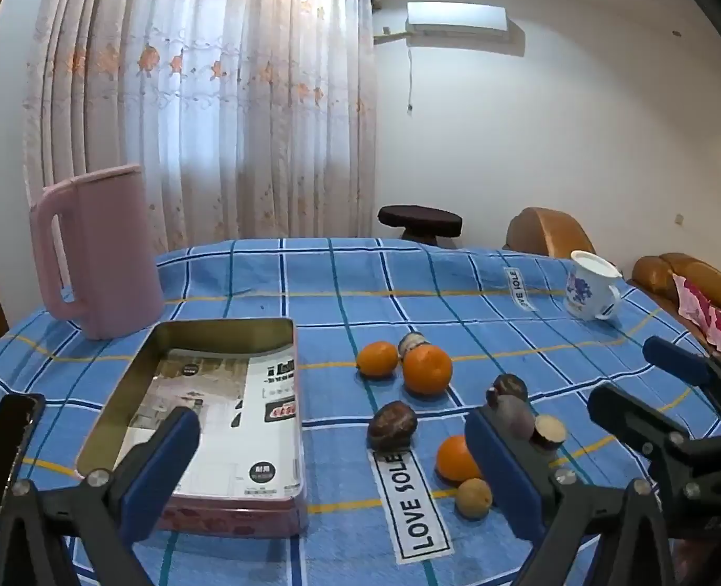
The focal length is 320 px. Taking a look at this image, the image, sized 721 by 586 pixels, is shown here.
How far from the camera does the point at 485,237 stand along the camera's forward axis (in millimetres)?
2514

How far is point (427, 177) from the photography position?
2.519 meters

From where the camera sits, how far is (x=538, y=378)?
310mm

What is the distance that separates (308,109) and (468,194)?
1466 mm

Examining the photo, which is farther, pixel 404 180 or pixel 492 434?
pixel 404 180

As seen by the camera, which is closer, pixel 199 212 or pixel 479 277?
pixel 479 277

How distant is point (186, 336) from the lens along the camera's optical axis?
29.5 centimetres

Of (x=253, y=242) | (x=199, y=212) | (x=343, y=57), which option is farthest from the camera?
(x=343, y=57)

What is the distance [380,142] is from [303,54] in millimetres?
1189

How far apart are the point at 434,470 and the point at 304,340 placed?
206 millimetres

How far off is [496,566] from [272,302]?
0.397 meters

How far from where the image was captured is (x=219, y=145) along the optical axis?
1131 mm

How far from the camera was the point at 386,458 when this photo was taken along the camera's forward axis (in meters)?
0.216

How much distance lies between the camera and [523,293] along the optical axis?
50.9cm

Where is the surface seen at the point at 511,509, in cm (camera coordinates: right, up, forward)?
(4.4, -5.9, 6.7)

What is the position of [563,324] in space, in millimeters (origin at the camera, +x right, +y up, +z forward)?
(328, -43, 439)

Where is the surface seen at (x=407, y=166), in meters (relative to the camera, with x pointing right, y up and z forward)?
(0.410, 1.061, 2.526)

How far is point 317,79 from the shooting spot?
1618 mm

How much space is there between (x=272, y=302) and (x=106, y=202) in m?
0.261

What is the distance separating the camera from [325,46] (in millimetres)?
1569

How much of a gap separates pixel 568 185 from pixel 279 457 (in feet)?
9.188

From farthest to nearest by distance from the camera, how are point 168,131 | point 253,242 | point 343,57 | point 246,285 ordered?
point 343,57 > point 168,131 > point 253,242 > point 246,285

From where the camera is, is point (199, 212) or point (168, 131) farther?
point (199, 212)
